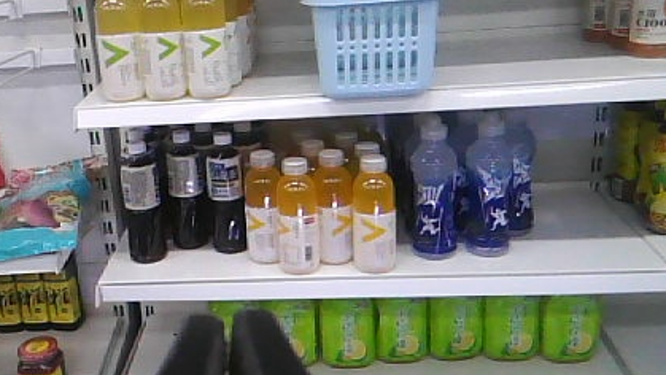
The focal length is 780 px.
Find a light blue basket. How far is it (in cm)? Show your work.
Location: (375, 13)
Edge pixels: (314, 23), (437, 12)
Size in the image = √((437 - 314)² + (23 - 12)²) = 123 px
Physical size ≈ 16.3 cm
Depth = focal length × physical size / size in the image = 780 × 16.3 / 123 = 103.4 cm
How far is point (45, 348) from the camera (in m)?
1.37
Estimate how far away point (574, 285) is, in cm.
119.1
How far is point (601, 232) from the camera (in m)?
1.31
